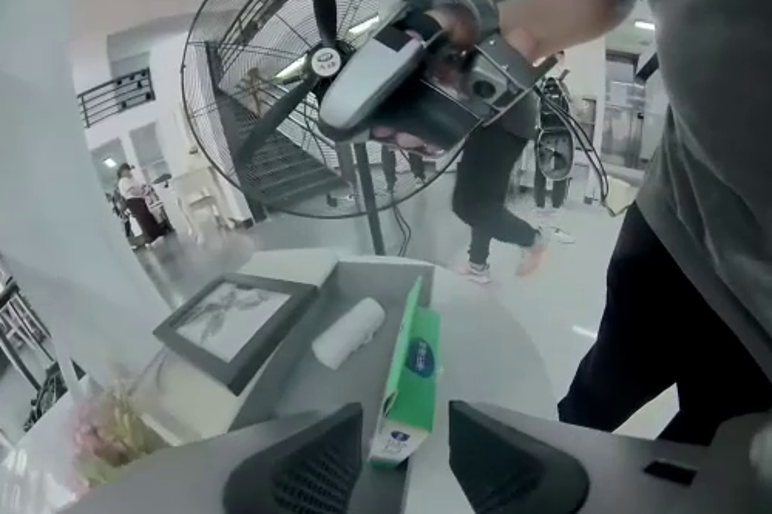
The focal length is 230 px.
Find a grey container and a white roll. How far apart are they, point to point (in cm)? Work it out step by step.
Grey container: at (377, 280), depth ~ 28.1 cm
White roll: at (346, 331), depth ~ 22.1 cm
Gap across the image ~ 5.7 cm
Depth gap = 28.1 - 22.1 = 6.0 cm
Distance = sqrt(gap across the image**2 + depth gap**2) = sqrt(5.7**2 + 6.0**2) = 8.3 cm
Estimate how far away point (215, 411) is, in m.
0.118
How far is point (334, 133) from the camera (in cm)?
13.3
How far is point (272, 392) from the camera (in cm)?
16.4
